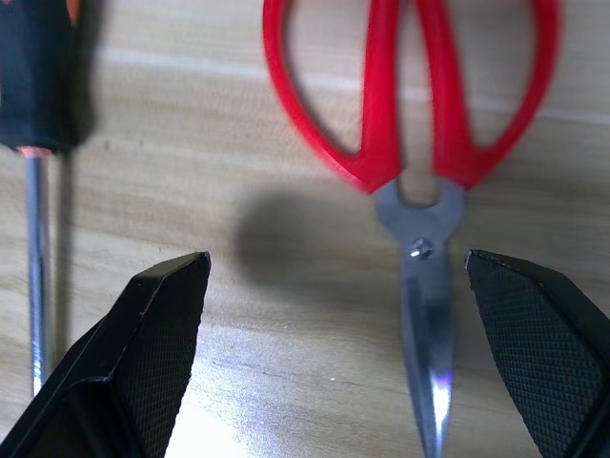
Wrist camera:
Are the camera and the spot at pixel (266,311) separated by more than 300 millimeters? no
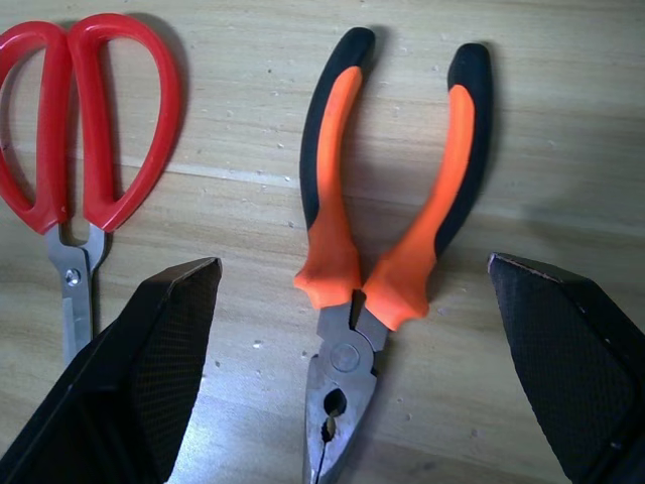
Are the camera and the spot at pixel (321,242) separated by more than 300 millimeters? no
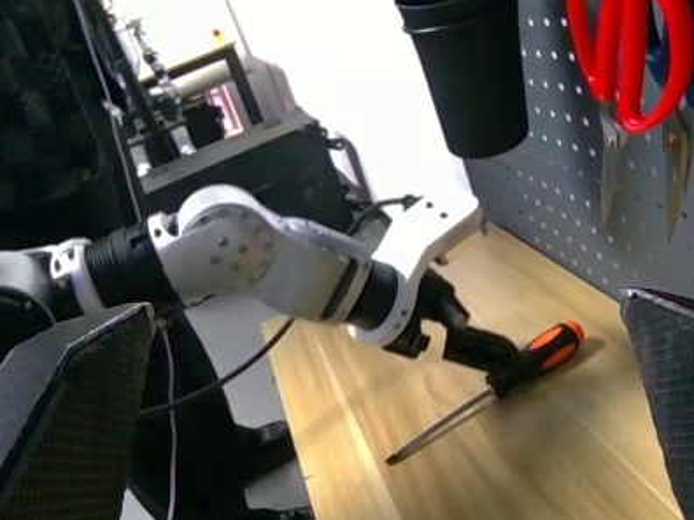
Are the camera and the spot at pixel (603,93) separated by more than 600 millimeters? no
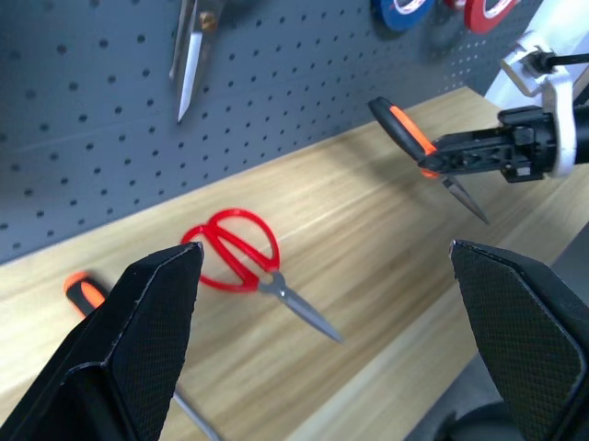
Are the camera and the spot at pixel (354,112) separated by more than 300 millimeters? yes
